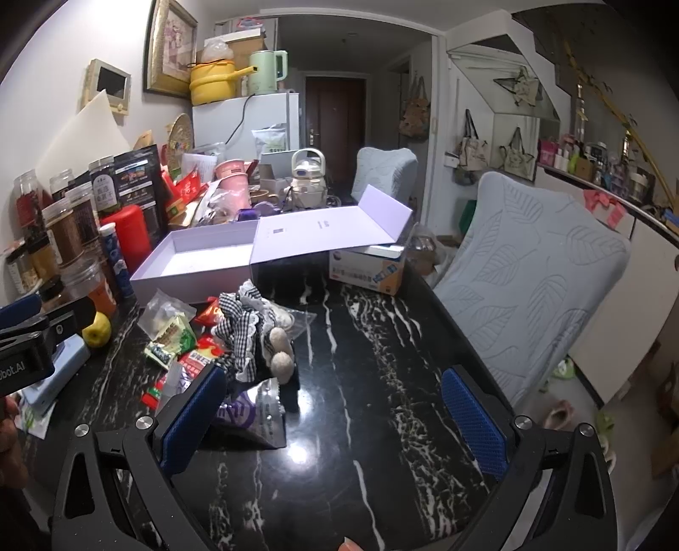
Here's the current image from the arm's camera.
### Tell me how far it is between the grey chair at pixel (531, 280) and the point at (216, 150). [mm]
They're about 906 millimetres apart.

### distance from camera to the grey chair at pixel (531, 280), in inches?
17.1 inches or so.

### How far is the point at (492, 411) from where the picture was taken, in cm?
6.9 centimetres.

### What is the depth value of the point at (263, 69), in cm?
That's 84.9 centimetres.

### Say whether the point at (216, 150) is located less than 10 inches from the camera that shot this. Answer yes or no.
No.

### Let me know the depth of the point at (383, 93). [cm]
I'd say 282.1 centimetres.

